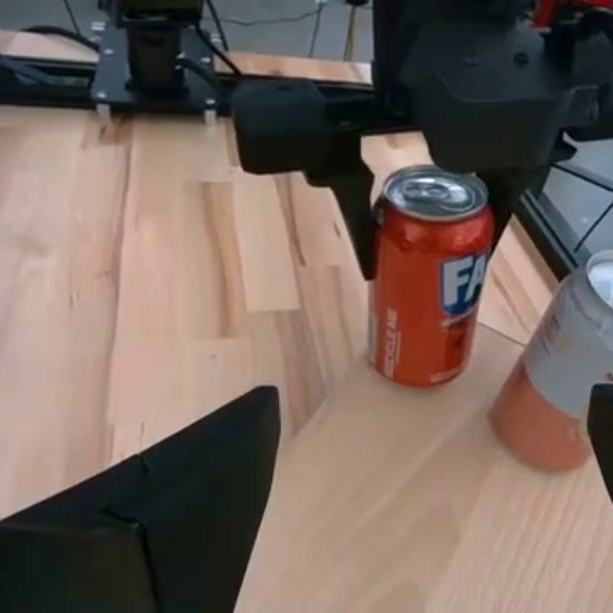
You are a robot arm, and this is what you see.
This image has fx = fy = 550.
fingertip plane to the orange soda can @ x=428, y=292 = 7.2 in.
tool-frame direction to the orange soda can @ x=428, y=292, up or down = Down.
